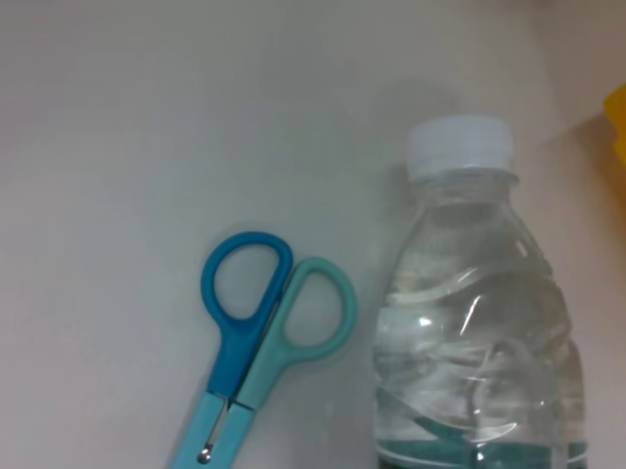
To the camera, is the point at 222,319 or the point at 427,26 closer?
the point at 222,319

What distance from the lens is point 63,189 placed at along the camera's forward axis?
0.657 ft

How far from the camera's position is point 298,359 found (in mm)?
195

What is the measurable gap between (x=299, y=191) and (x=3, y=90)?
0.350 feet

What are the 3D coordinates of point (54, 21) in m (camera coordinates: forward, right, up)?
(0.210, -0.093, 0.075)

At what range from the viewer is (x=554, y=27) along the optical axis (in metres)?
0.23

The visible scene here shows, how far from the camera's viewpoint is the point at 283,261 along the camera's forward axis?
0.652 ft

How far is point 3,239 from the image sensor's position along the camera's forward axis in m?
0.20

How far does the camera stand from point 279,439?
19.3 cm

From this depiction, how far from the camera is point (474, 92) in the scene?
21.8 cm

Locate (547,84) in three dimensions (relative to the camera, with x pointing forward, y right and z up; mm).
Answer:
(221, 84, 56)

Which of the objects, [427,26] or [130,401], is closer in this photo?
[130,401]

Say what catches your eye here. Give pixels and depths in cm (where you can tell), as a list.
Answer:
- scissors (256, 337): 19.4 cm
- bottle (477, 323)

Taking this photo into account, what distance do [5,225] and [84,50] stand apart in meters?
0.07

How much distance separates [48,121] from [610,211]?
0.655 ft

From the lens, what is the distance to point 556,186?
0.21 meters

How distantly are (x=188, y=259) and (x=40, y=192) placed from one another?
0.05m
